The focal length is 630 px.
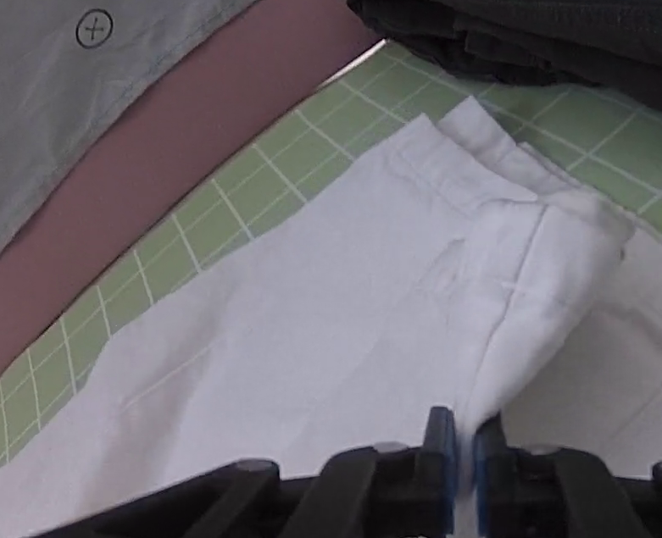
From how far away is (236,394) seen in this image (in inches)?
11.22

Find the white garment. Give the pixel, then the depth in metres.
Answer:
(330, 312), 0.277 metres

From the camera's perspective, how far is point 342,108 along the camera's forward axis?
427 millimetres

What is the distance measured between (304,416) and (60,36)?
0.323m

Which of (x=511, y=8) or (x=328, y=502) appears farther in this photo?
(x=511, y=8)

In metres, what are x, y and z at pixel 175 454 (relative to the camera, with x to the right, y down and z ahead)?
(-0.075, 0.085, 0.282)

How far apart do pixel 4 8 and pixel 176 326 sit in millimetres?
250

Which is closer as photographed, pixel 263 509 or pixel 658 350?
pixel 263 509

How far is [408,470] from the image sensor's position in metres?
0.100

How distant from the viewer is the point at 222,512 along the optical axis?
0.257ft

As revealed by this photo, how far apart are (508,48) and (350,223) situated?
120mm

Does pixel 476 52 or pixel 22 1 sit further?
pixel 22 1

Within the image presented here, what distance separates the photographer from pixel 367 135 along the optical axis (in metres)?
0.391

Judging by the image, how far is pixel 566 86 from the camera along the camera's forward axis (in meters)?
0.325

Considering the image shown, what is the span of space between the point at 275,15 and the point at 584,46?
0.865 feet

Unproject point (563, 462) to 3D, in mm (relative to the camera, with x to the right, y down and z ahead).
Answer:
(35, 30, 89)

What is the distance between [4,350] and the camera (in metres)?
0.453

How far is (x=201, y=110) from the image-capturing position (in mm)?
452
